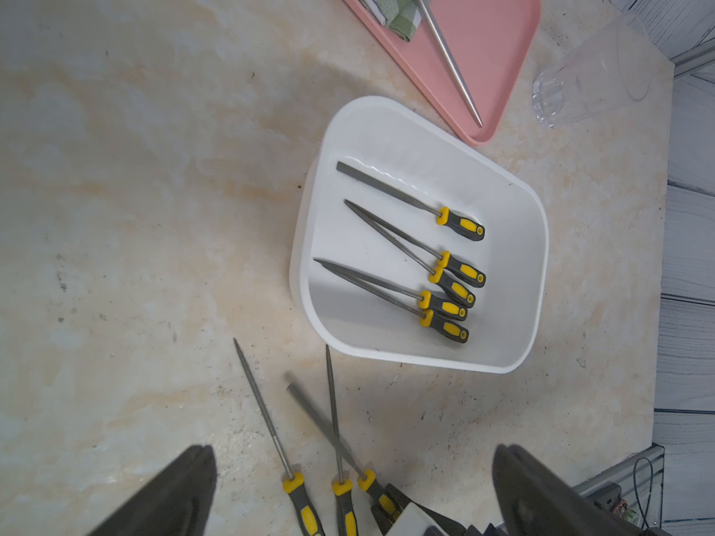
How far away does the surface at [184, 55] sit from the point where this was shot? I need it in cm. About 20 centimeters from the camera.
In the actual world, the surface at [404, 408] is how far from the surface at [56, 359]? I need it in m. Somewhere around 0.27 meters.
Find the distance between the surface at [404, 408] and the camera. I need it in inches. Around 12 inches.
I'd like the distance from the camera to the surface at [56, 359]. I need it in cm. Depth: 17 centimeters.
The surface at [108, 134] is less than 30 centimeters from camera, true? yes
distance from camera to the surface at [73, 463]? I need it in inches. Estimated at 7 inches.
